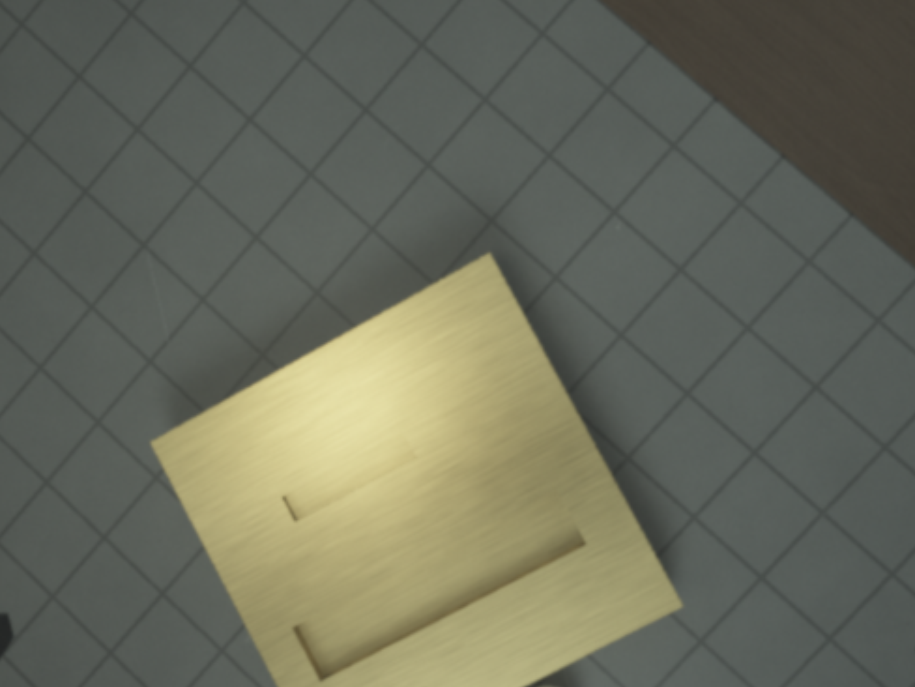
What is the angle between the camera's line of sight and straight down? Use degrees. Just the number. 6
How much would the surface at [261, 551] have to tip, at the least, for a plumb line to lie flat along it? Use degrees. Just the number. 90
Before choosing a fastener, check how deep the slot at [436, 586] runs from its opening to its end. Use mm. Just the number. 5
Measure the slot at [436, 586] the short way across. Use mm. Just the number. 23
